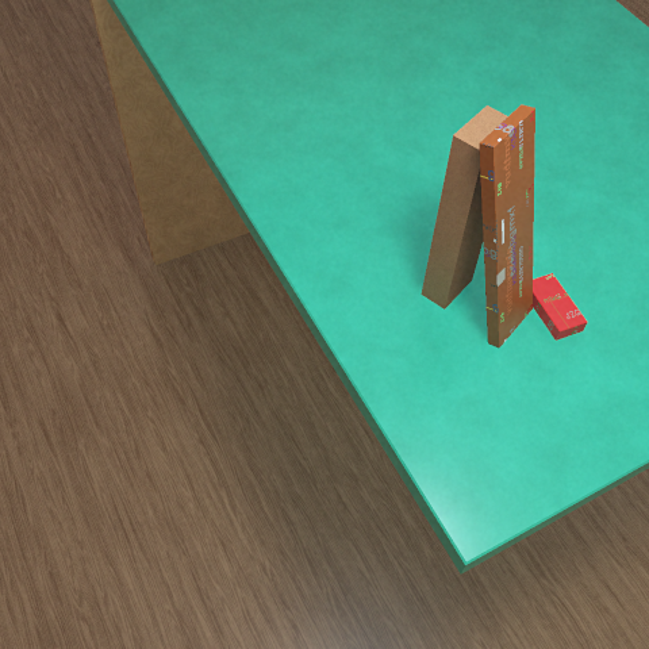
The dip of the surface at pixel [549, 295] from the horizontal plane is 0°.
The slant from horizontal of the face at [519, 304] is 75°.
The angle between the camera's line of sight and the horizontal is 54°.
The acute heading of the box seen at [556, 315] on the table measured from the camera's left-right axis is 68°.
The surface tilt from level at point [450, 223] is 90°.
